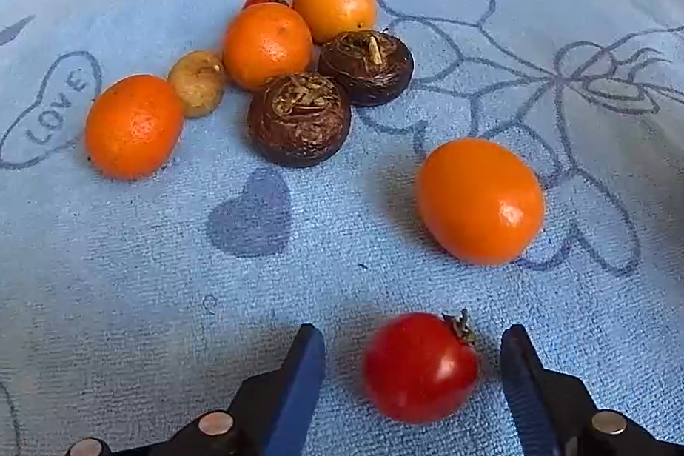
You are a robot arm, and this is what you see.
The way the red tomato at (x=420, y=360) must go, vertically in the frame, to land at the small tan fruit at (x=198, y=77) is up.
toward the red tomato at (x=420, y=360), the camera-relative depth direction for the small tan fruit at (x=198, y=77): closer
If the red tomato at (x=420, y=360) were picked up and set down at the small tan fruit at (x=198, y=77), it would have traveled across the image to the left.
